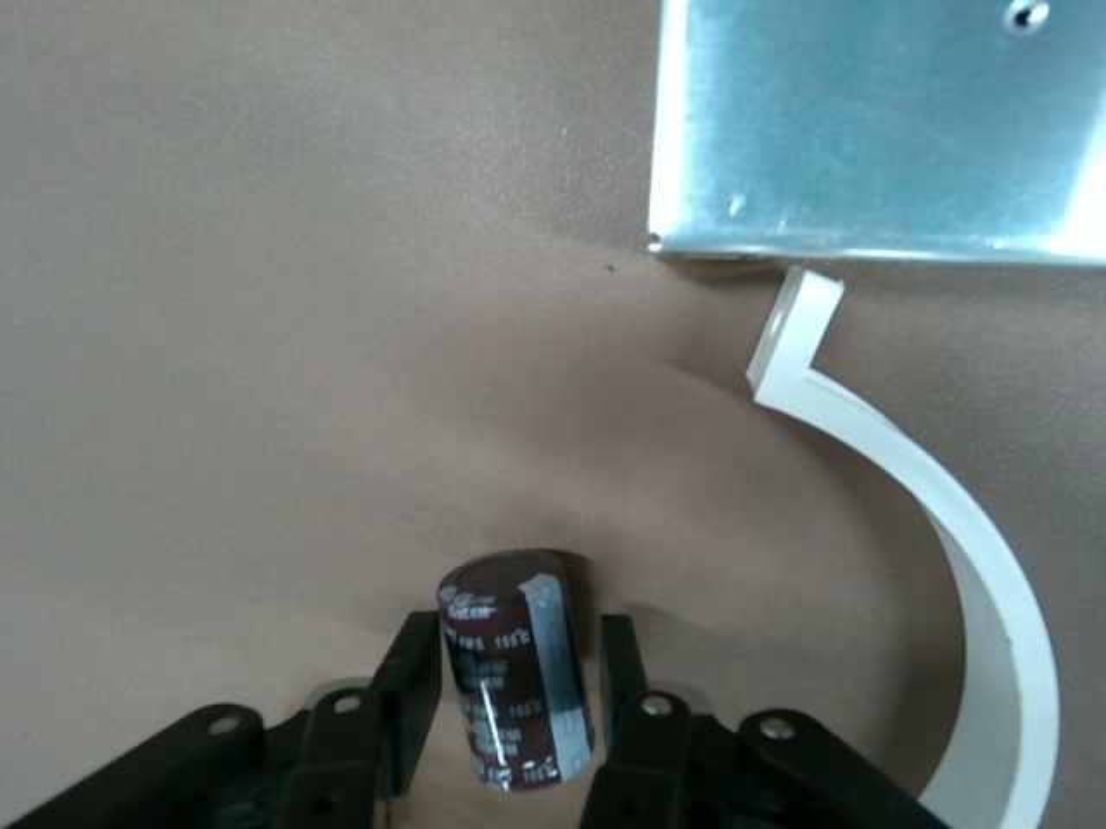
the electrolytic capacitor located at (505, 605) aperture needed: 2.7 cm.
